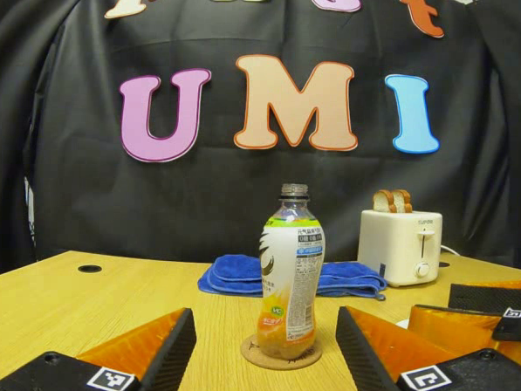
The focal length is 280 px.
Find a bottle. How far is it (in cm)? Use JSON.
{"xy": [291, 240], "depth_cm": 23.1}
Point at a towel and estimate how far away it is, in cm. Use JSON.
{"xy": [350, 279], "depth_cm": 46.2}
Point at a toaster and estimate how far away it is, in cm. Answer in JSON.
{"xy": [401, 236], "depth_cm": 46.8}
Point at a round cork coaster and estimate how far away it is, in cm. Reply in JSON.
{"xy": [250, 349], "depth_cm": 25.7}
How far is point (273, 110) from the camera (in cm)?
73.6
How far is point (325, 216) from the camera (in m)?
0.752
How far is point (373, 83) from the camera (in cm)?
80.1
